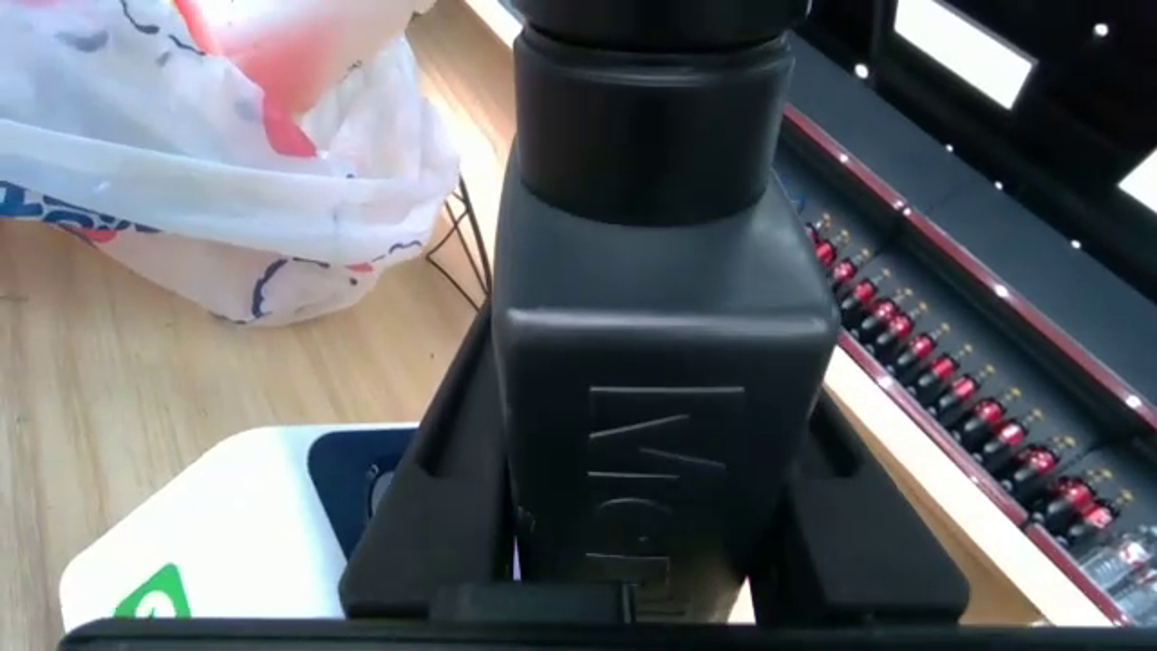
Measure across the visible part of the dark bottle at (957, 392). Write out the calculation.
Actual size ≈ 17.6 cm
Edges: (936, 414), (985, 366)
Size in pixels = √((985 − 936)² + (414 − 366)²) = 69 px
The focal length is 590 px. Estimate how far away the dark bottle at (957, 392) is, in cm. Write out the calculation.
Depth = focal length × actual size / size in pixels = 590 × 17.6 / 69 = 150.5 cm
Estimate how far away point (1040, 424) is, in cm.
141.8
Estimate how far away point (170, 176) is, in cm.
15.0
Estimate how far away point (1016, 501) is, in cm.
139.2
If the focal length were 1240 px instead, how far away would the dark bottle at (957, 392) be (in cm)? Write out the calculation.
Depth = focal length × actual size / size in pixels = 1240 × 17.6 / 69 = 316.3 cm
